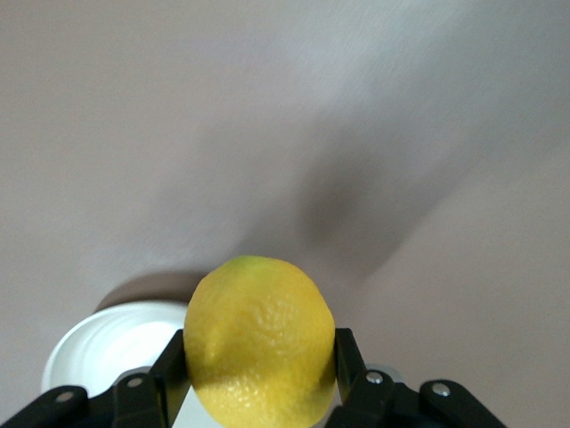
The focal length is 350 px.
Q: I'd like to know the distance between the lemon located at [260, 321] and the point at [80, 228]. Answer in centimetres.
A: roughly 19.5 cm
Q: I'd like to know the distance between the point at [333, 367] and the point at [333, 282]. Answer in centimetres.
A: roughly 11.1 cm
Q: I'd like to know the distance between the point at [158, 64] and the point at [335, 359]. Answer in centimetres.
A: roughly 20.0 cm
Q: I'd like to know the distance between the point at [207, 51] and the point at [271, 272]. Answer in centimetres.
A: roughly 15.2 cm
Q: How much farther away does the point at [333, 282] sit than the lemon located at [260, 321]? Answer in centimetres.
A: roughly 12.3 cm
Q: What's the range from the camera to the point at [80, 228]? Answer in centimetres.
A: roughly 25.3 cm
Q: depth of the point at [335, 359]
Answer in centimetres.
A: roughly 14.1 cm
Q: Which object, the point at [158, 64] or the point at [271, 272], has more distance to the camera?
A: the point at [158, 64]
